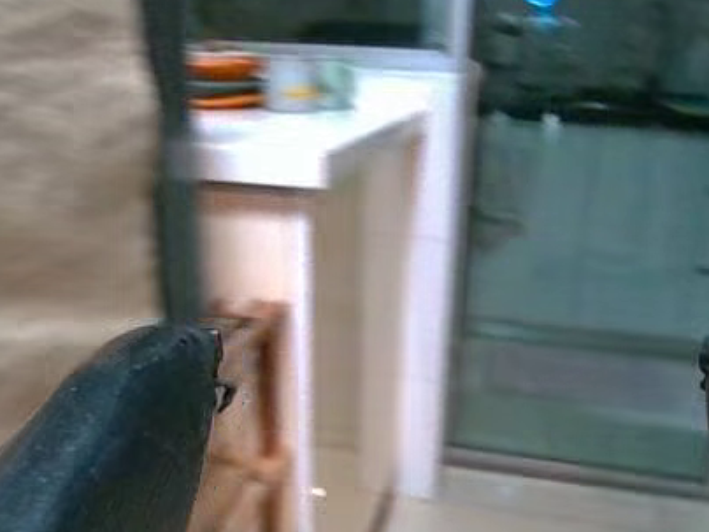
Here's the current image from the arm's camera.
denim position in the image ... not found
container (x, y) ... column 309, row 83
